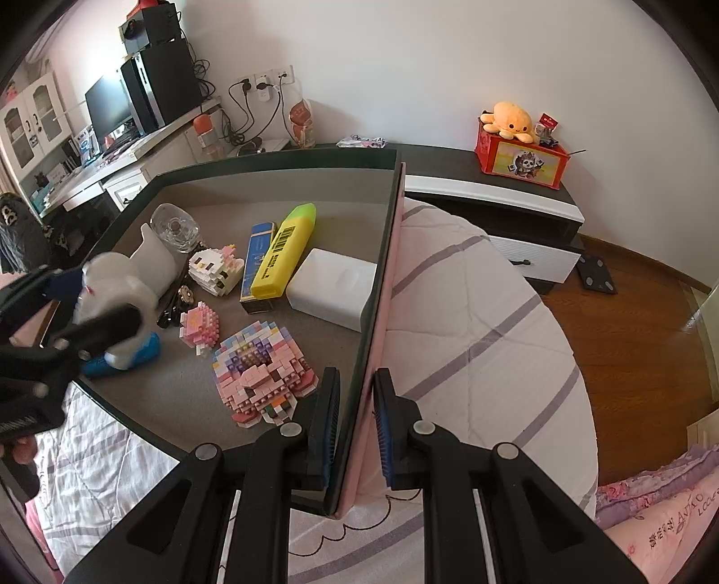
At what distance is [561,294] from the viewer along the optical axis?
0.988 m

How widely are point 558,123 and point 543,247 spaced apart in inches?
22.33

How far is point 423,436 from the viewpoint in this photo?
74mm

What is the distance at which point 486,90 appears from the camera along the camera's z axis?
709mm

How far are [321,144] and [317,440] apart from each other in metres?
1.218

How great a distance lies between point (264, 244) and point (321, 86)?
1.041m

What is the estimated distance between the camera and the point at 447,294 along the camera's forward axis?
0.176 m

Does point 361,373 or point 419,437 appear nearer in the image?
point 419,437

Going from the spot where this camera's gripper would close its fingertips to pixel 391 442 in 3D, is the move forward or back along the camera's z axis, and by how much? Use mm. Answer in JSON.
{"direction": "back", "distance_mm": 55}

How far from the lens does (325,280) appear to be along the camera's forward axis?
162 mm

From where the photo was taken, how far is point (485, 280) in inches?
7.08

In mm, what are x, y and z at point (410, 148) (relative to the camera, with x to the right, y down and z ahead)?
(225, -637, 958)

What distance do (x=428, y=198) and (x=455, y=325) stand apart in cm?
75.5

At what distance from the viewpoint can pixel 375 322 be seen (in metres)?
0.111

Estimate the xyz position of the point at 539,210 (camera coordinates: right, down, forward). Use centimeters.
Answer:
(60.4, -31.9, 72.0)

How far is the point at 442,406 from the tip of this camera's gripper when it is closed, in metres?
0.050

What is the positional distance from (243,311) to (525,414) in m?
0.188

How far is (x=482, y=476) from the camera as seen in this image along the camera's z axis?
6.3 cm

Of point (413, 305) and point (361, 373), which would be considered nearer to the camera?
point (361, 373)

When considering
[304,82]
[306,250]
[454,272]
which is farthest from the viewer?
[304,82]

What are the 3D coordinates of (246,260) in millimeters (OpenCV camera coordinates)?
(-77, -34, 187)

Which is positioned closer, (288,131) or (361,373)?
(361,373)

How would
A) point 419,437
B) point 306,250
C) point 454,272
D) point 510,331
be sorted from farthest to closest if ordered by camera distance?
point 306,250, point 454,272, point 510,331, point 419,437

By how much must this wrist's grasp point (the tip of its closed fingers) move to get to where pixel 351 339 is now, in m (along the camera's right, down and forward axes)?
(-0.003, -0.018, 0.032)

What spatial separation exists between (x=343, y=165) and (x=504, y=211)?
79.8cm

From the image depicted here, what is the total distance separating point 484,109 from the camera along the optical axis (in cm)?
78.1

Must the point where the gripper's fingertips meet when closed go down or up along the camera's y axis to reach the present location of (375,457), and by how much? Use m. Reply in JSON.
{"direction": "down", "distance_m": 0.039}
